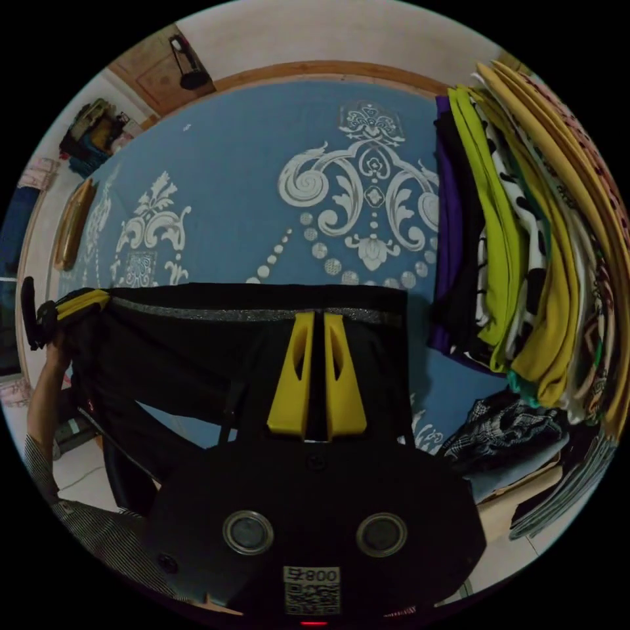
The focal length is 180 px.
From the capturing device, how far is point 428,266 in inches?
6.37

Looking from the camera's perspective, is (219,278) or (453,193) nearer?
(453,193)

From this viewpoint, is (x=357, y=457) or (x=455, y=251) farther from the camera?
(x=455, y=251)

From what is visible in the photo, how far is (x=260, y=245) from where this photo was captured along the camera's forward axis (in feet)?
0.588

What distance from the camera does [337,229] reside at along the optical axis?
17.0 cm

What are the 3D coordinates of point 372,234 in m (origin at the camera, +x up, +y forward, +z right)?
(0.086, 0.167, 0.059)

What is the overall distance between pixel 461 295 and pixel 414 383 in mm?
102

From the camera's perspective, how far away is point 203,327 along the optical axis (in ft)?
0.621

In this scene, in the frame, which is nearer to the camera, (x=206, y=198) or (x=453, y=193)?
(x=453, y=193)

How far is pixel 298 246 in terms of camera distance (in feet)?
0.574

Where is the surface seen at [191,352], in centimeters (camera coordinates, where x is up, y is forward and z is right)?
(-3.8, 19.1, -14.7)

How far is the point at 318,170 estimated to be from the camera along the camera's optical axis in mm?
168

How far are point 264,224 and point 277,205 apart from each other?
0.025 metres

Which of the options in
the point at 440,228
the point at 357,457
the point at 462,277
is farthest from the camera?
the point at 440,228

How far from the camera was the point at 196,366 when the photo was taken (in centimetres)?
19.3

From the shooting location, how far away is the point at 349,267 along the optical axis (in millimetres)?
170

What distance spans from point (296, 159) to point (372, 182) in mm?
95

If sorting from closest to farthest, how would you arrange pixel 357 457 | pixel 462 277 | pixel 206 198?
pixel 357 457 → pixel 462 277 → pixel 206 198

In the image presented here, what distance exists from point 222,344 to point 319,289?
0.398 feet

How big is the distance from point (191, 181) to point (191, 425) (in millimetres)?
348

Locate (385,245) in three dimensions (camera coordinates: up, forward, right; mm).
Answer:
(75, 166, 71)

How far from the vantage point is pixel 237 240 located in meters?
0.182

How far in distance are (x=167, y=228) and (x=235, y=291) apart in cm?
16.1
